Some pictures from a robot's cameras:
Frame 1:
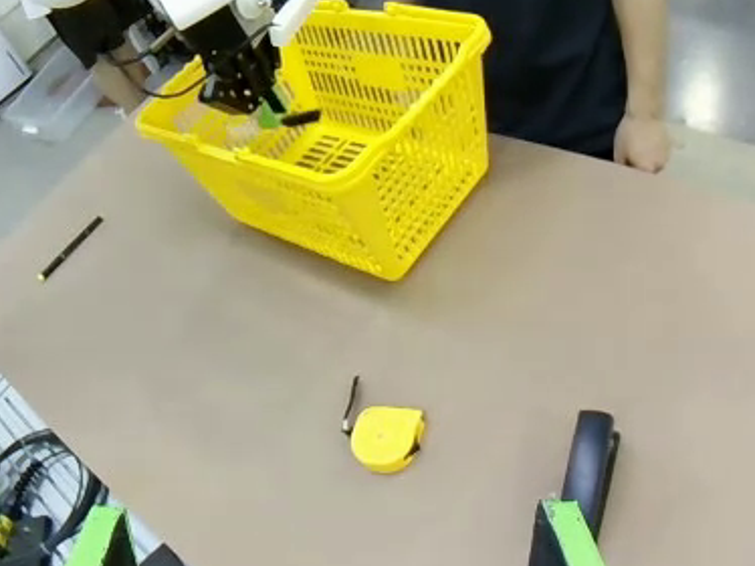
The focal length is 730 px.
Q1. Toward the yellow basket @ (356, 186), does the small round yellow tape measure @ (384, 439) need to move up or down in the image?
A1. up

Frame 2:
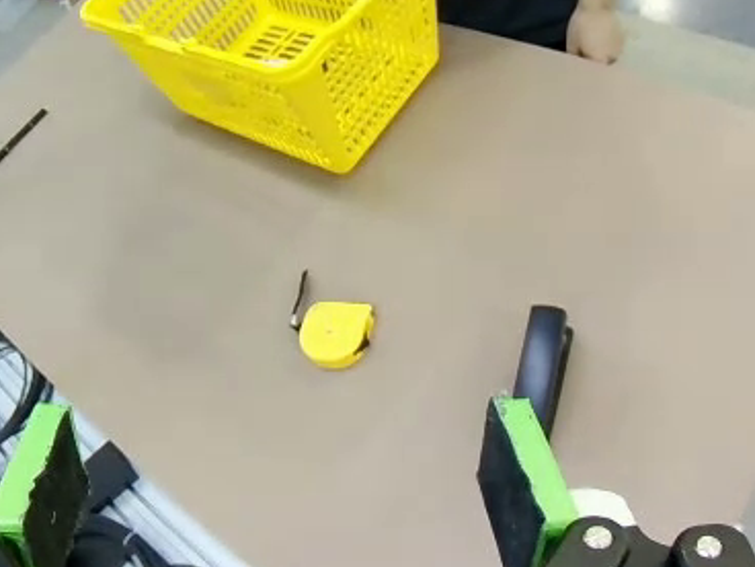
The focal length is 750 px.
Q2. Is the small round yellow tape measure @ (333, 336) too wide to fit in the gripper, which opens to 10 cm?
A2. Nope

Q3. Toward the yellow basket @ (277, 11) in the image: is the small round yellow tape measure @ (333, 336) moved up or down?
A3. up

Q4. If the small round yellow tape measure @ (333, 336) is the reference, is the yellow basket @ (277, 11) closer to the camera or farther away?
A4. farther

